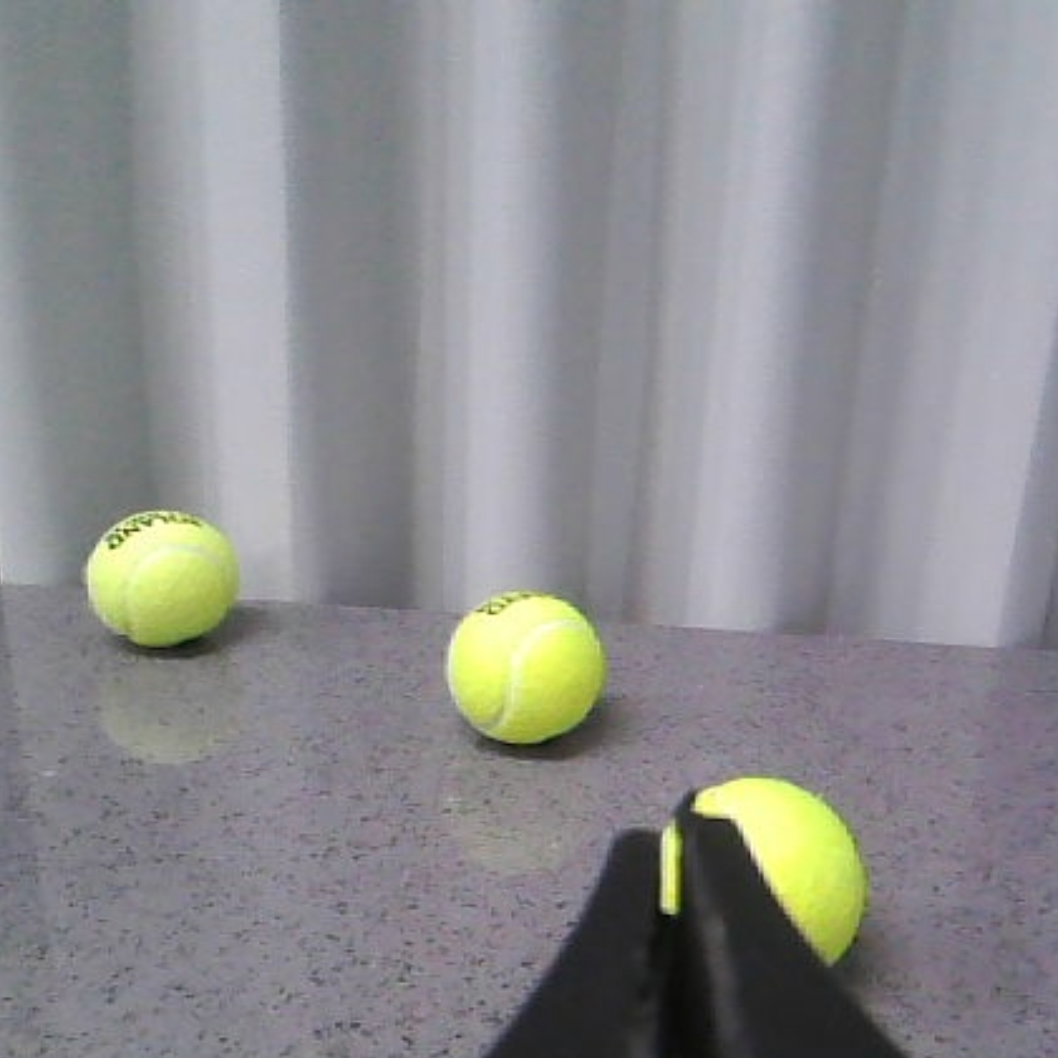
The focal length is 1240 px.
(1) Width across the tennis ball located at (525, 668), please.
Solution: 0.067m.
